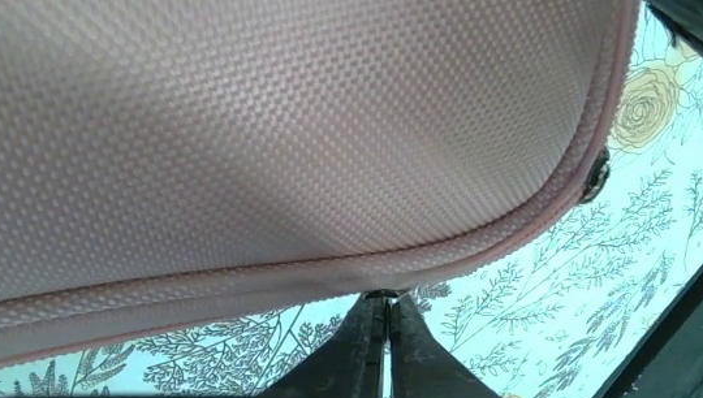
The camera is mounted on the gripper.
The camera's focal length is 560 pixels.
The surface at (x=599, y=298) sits 0.280 metres from the camera.
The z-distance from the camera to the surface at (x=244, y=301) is 0.099 metres.
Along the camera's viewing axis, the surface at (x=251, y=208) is 0.090 metres out.
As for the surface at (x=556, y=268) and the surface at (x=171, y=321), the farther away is the surface at (x=556, y=268).
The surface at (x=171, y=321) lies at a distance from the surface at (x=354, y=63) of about 0.053 metres.
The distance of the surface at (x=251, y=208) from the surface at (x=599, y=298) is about 0.244 metres.
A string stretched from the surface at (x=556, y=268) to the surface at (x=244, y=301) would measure 0.199 metres.
